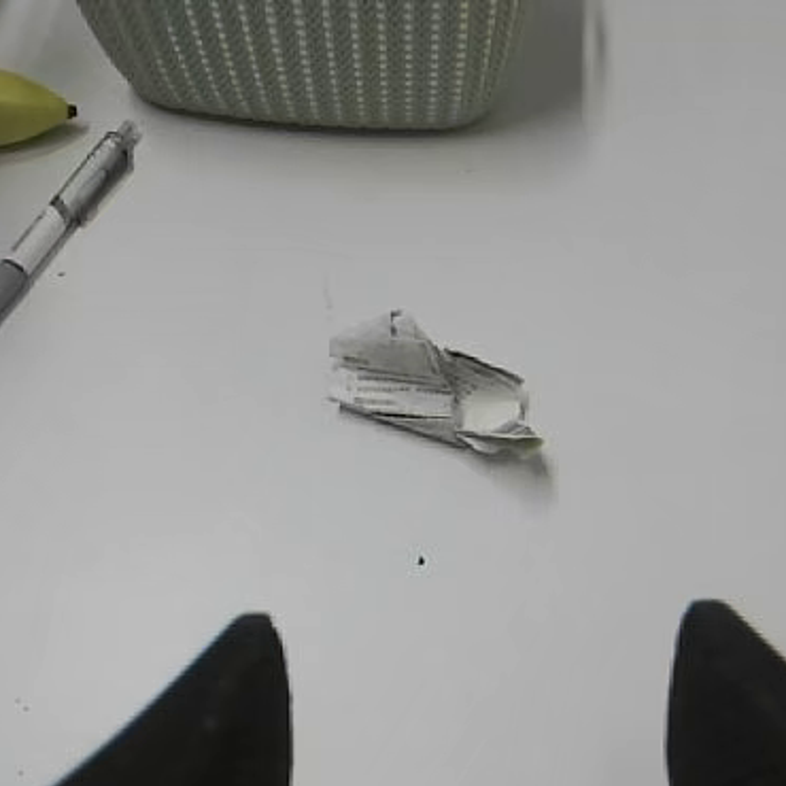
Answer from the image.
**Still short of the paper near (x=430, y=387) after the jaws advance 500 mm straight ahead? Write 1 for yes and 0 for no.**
0

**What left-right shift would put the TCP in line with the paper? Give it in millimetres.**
left by 15

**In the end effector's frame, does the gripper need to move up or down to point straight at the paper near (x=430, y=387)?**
down

